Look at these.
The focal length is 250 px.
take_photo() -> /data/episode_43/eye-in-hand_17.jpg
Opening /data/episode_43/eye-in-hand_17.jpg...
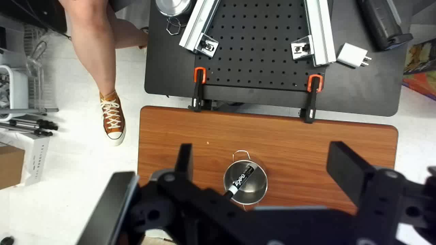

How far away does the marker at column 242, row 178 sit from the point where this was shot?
about 0.567 m
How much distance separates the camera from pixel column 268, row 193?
about 0.602 m
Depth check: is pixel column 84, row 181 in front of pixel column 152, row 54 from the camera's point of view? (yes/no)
no
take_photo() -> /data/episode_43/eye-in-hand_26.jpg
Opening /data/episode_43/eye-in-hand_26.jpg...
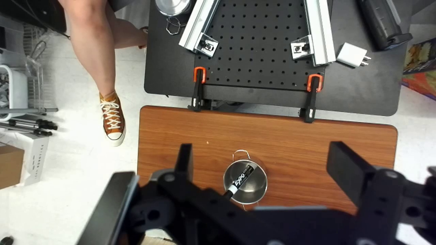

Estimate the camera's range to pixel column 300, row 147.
about 0.575 m
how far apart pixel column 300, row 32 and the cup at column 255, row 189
about 0.380 m
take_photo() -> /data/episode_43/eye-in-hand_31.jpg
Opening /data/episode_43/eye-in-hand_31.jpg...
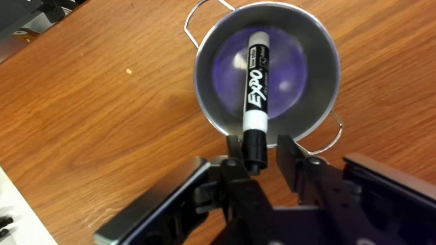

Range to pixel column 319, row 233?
about 0.083 m
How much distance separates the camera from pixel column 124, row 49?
about 0.241 m
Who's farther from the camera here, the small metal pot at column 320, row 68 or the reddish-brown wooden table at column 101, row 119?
the reddish-brown wooden table
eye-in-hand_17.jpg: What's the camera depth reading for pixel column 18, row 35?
about 1.606 m
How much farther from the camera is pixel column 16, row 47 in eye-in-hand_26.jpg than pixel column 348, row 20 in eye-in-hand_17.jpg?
1.057 m
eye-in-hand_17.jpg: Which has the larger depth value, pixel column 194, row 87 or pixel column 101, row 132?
pixel column 101, row 132
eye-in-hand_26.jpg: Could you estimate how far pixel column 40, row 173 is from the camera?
about 1.693 m
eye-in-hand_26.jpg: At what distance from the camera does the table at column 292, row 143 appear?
about 0.578 m
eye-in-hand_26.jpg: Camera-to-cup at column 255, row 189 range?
about 0.598 m
